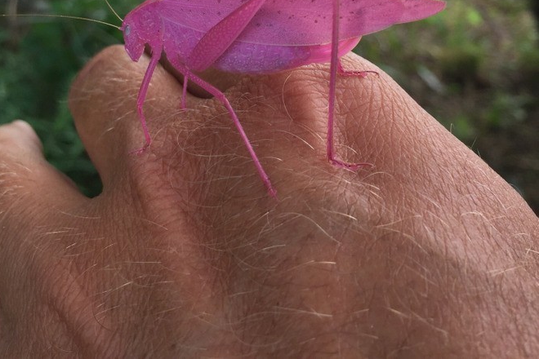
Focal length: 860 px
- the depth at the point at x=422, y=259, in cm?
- 10.6 cm
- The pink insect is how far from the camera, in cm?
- 13.2 cm
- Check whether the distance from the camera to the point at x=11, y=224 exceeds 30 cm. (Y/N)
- N
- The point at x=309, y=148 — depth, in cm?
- 12.0 cm
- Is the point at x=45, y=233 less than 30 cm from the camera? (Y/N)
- Y
